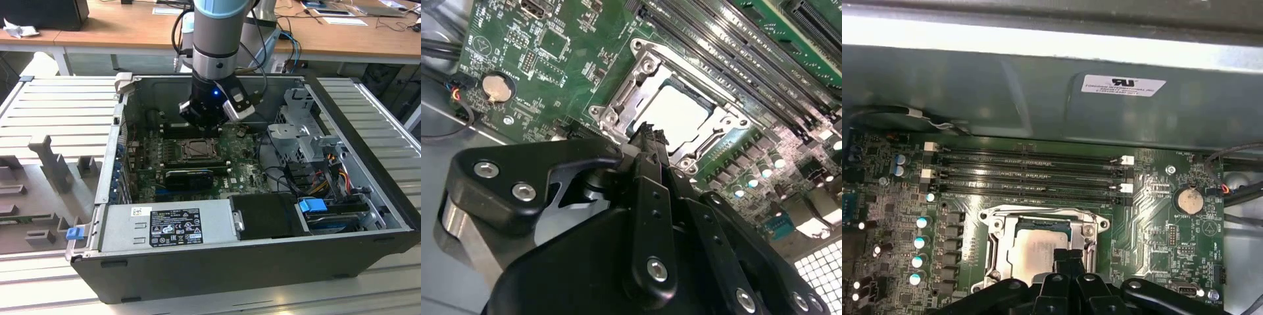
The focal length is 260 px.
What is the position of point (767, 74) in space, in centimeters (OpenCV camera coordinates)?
(8.9, -5.3, 16.7)

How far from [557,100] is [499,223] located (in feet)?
0.452

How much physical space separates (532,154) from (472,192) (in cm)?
2.4

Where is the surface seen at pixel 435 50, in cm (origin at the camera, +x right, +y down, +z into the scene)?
(-13.9, -7.6, 18.4)

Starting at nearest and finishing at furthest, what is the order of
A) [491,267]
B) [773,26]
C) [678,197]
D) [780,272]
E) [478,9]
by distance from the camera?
[491,267]
[780,272]
[678,197]
[773,26]
[478,9]

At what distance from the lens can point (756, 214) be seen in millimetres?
245

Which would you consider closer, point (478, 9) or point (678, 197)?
point (678, 197)

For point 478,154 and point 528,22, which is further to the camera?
point 528,22

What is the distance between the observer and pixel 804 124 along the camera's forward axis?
180 mm

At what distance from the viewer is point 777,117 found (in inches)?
7.15

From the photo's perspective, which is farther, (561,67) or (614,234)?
(561,67)

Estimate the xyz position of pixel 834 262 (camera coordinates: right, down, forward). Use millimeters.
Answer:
(158, 82, 199)

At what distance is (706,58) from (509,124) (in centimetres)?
15.2

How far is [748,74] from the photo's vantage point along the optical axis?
0.166 metres

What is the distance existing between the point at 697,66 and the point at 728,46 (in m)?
0.021

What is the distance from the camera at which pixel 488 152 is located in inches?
3.01

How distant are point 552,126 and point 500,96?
0.042 metres

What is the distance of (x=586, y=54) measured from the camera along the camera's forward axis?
16.9 centimetres

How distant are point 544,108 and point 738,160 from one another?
0.505 ft

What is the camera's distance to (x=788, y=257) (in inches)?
9.05

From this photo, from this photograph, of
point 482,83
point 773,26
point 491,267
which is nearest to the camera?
point 491,267

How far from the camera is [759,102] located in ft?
0.581

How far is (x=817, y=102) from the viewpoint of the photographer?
0.173 m
